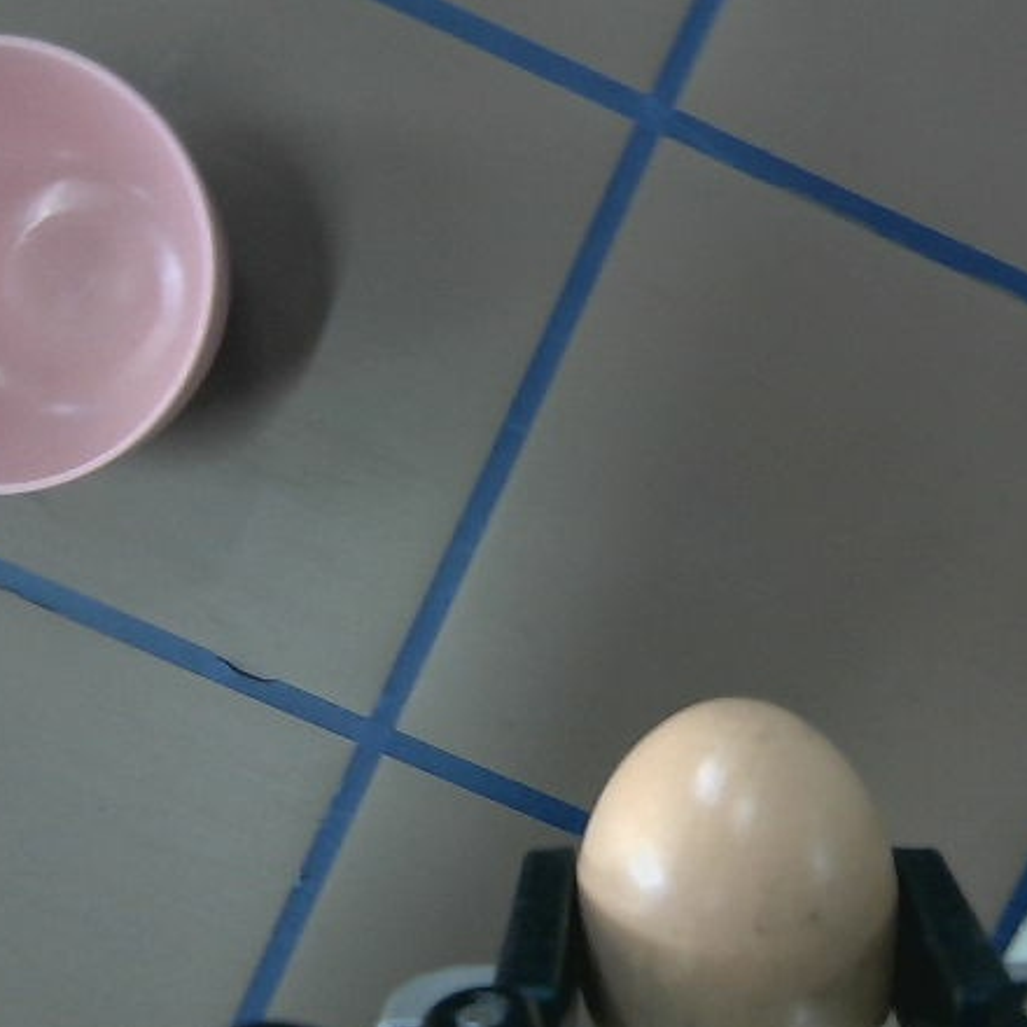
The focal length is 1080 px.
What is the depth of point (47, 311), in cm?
36.3
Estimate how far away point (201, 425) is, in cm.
37.4
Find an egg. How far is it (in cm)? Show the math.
Position in the image: (736, 864)
Edge pixels: (580, 889), (895, 889)
Apparent size = 895 - 580 = 315 px
True size ≈ 4.1 cm
Depth = focal length * true size / apparent size = 1080 * 4.1 / 315 = 14.1 cm
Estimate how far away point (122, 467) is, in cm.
37.5
